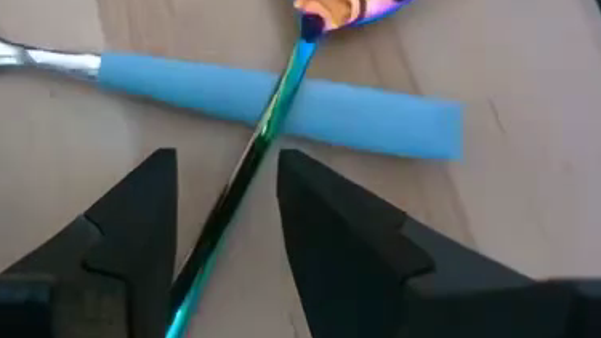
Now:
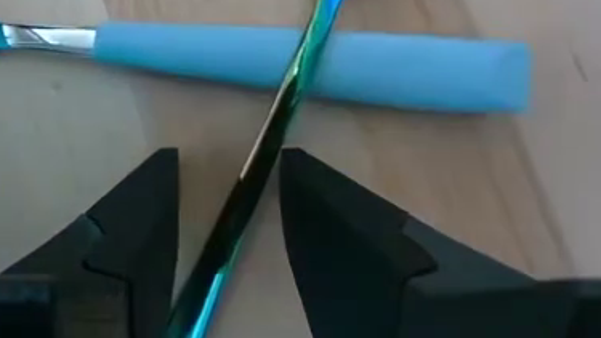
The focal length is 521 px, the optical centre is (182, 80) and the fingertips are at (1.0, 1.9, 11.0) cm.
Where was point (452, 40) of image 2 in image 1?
[401, 95]
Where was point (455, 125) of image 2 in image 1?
[399, 168]
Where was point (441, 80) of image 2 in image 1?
[390, 126]
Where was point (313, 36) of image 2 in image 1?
[287, 82]
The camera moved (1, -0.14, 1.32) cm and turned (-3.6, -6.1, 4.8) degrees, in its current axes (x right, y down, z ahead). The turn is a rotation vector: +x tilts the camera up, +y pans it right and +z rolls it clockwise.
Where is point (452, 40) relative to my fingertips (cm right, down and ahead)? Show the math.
In image 1: (401, 95)
Lens distortion: small, but the point shifts too little to triangulate reliably
Estimated depth ≈ 9.9 cm
Right of the camera = (x - centre x) * depth / focal length = (452 - 182) * 9.9 / 521 = 5.1 cm
Down from the camera = (y - centre y) * depth / focal length = (40 - 80) * 9.9 / 521 = -0.8 cm
Offset = (right, down, depth) - fingertips = (5.1, -0.8, 9.9) - (1.0, 1.9, 11.0) = (4.1, -2.7, -1.1) cm
Between the fingers? no
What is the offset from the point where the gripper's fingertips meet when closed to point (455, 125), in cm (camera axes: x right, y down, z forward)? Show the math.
In image 1: (399, 168)
Lens distortion: small, but the point shifts too little to triangulate reliably
Estimated depth ≈ 10.3 cm
Right of the camera = (x - centre x) * depth / focal length = (455 - 182) * 10.3 / 521 = 5.4 cm
Down from the camera = (y - centre y) * depth / focal length = (125 - 80) * 10.3 / 521 = 0.9 cm
Offset = (right, down, depth) - fingertips = (5.4, 0.9, 10.3) - (1.0, 1.9, 11.0) = (4.4, -1.0, -0.7) cm
Between the fingers? maybe
